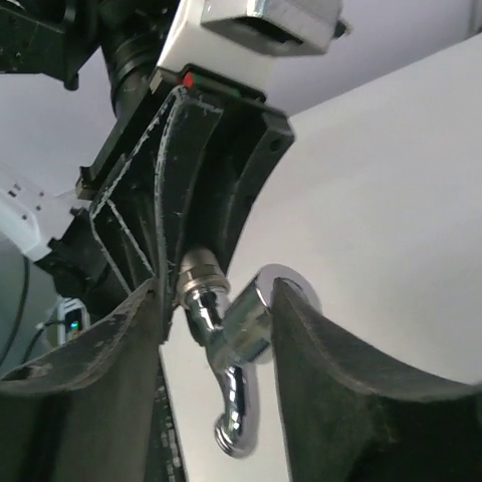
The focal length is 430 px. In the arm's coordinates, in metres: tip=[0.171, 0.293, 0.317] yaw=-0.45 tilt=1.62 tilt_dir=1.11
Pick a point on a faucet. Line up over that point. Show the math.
Faucet: pixel (231, 325)
Spot straight below the gripper: (241, 334)
Offset right in the picture ~ -0.003 m
Offset up in the picture ~ 0.003 m
Picture right, in the arm's axes = (cos(yaw), sin(yaw)) = (cos(-0.45), sin(-0.45)) = (0.900, -0.435)
Picture up, in the arm's axes = (-sin(yaw), cos(yaw)) = (0.435, 0.900)
Move = offset right * picture right + offset up * picture up = -0.003 * (0.900, -0.435) + 0.003 * (0.435, 0.900) = (-0.001, 0.004) m
Goal = tip + move = (0.171, 0.293) + (-0.001, 0.004) = (0.170, 0.297) m
Length of the move = sqrt((-0.001)**2 + 0.004**2) = 0.004 m
Lined up already (within 0.02 m)? 0.004 < 0.02, so yes
